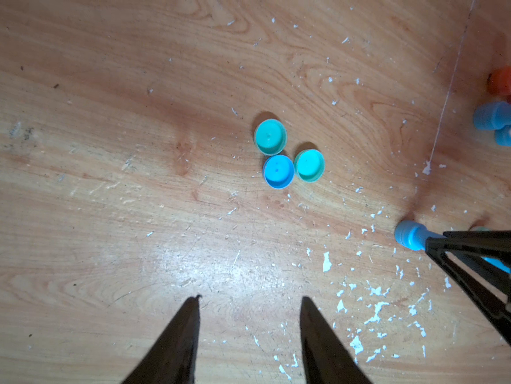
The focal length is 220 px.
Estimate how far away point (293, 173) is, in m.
0.182
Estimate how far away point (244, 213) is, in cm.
18.5
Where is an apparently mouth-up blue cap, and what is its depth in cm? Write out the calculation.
Position in the image: (278, 172)
Edges: (278, 155), (278, 189)
Size in the image = 189 - 155 = 34 px
Actual size ≈ 2.7 cm
Depth = focal length × actual size / size in the image = 220 × 2.7 / 34 = 17.5 cm
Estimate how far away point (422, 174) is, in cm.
22.4
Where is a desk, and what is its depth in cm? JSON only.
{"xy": [70, 166], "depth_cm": 14.9}
